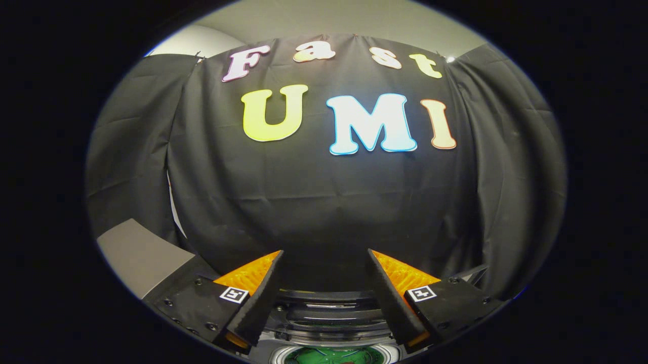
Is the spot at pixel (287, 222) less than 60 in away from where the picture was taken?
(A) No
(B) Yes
(B) Yes
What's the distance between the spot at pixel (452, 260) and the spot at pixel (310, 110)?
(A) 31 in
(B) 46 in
(B) 46 in
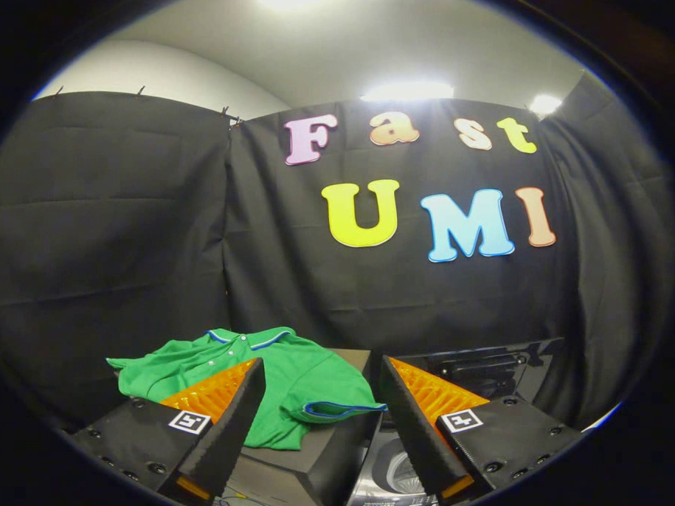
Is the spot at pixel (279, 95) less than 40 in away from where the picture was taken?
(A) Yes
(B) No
(B) No
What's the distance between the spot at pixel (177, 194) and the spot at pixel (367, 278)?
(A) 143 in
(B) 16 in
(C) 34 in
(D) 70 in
(C) 34 in
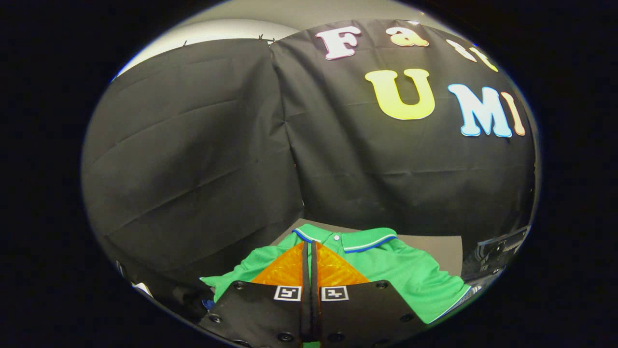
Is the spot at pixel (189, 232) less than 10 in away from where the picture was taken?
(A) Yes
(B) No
(B) No
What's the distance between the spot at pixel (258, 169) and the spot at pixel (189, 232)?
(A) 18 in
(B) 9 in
(A) 18 in
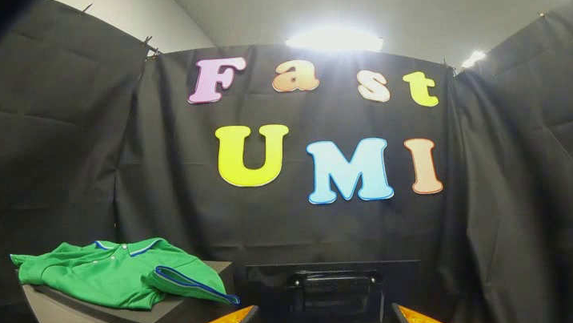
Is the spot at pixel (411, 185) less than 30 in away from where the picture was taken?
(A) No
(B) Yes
(A) No
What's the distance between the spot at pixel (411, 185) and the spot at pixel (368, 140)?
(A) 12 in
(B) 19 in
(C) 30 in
(A) 12 in
